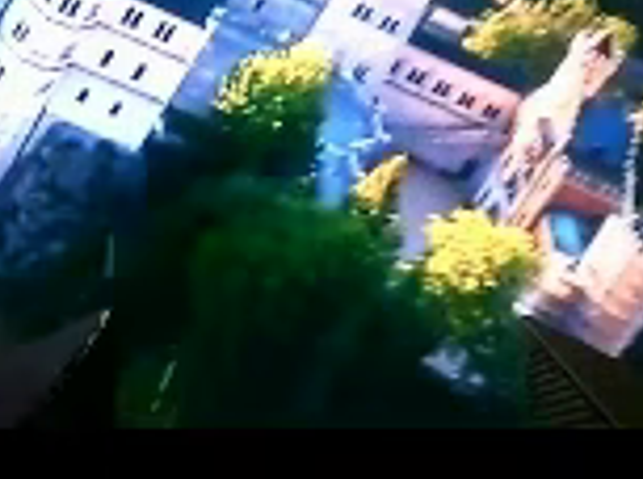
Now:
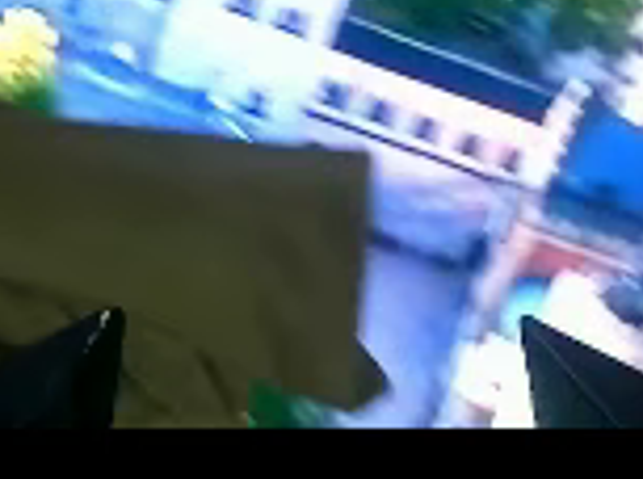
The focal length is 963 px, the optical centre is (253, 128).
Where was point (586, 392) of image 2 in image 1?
on the gripper
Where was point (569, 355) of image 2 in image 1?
on the gripper
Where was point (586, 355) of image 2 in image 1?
on the gripper
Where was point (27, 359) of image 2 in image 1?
on the gripper
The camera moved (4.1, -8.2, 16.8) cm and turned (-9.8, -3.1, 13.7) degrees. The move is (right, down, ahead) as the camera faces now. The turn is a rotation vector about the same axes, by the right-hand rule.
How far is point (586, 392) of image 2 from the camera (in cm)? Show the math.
Same point in image 1: it moves with the camera, so can't triangulate
Depth by eye ≈ 15.4 cm
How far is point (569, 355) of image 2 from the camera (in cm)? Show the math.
Same point in image 1: it moves with the camera, so can't triangulate
Depth by eye ≈ 16.7 cm
